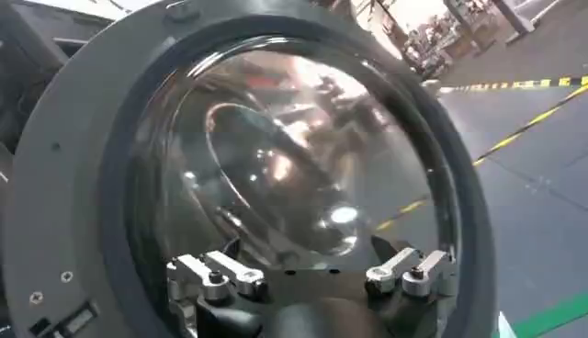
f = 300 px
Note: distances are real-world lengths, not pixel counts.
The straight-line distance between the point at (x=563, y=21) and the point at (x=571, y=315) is 305.0 cm.
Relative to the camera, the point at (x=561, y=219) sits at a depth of 84.2 cm.
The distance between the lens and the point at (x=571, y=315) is 62.1 cm.
